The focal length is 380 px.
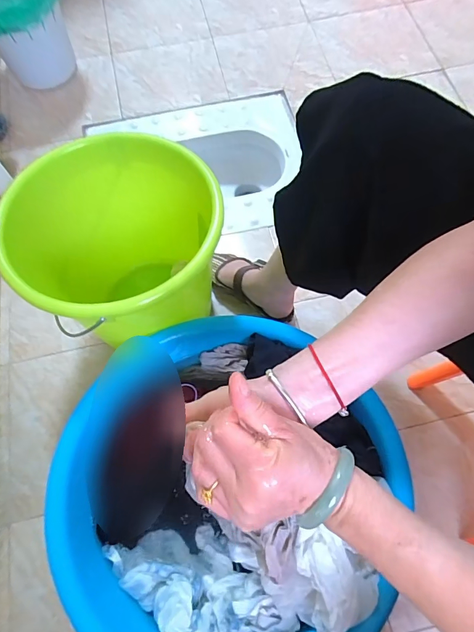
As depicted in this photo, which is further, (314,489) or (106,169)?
(106,169)

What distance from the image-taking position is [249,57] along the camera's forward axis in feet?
3.660

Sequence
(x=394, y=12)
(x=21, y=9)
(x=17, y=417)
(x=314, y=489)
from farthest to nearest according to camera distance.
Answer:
(x=394, y=12) > (x=21, y=9) > (x=17, y=417) > (x=314, y=489)

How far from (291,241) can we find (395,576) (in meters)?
0.398

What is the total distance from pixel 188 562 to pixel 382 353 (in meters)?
0.465

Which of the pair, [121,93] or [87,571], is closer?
[87,571]

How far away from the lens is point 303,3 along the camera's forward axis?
119.7 cm

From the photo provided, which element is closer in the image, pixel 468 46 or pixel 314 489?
pixel 314 489

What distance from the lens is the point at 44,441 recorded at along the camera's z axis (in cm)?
70.6

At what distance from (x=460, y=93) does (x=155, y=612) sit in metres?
1.364

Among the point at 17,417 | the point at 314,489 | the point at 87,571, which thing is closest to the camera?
the point at 314,489

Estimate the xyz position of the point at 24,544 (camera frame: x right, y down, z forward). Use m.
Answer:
(-0.367, 0.395, 0.639)

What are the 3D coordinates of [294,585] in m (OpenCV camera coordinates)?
(0.075, 0.352, 0.476)

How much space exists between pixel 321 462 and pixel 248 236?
683 millimetres

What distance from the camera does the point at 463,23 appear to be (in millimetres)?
1152

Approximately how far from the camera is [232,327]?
612 millimetres

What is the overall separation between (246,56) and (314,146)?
2.901 feet

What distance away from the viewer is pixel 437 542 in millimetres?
241

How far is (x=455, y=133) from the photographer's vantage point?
37.4 cm

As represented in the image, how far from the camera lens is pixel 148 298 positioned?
0.489 m

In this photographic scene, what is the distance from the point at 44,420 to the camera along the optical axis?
2.372 feet

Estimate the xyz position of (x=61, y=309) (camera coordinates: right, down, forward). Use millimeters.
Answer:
(-222, -8, 483)

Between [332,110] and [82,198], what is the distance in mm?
433
